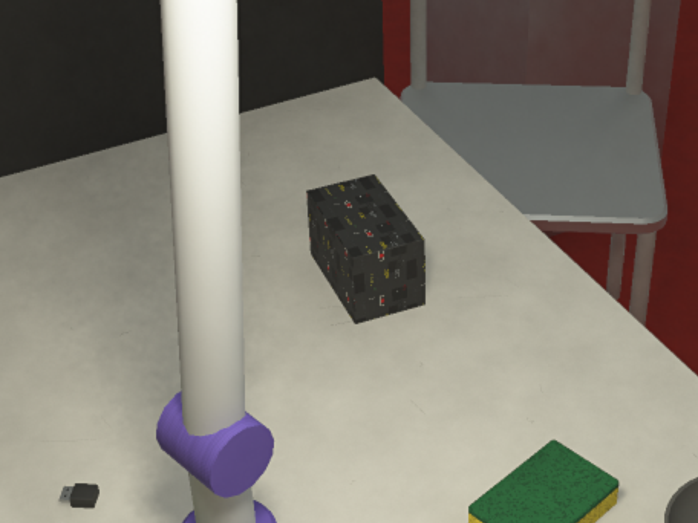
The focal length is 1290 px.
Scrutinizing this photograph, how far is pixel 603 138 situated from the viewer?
2.140 m

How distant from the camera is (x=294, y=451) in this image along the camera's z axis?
3.399ft

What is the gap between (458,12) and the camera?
8.541 feet

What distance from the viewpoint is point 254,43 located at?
1429 mm

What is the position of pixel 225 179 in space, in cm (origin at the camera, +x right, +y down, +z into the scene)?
(-7.1, -4.7, 74.6)

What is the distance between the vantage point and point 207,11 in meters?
0.685

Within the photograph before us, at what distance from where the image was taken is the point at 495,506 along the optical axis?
94.8cm

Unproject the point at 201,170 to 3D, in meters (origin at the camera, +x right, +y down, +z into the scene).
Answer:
(-0.084, -0.052, 0.737)

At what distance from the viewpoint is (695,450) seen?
102.0 cm

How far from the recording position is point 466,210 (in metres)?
1.298

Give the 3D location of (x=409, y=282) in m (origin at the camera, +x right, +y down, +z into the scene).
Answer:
(0.054, 0.018, 1.155)

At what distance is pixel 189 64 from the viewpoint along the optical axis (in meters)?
0.701
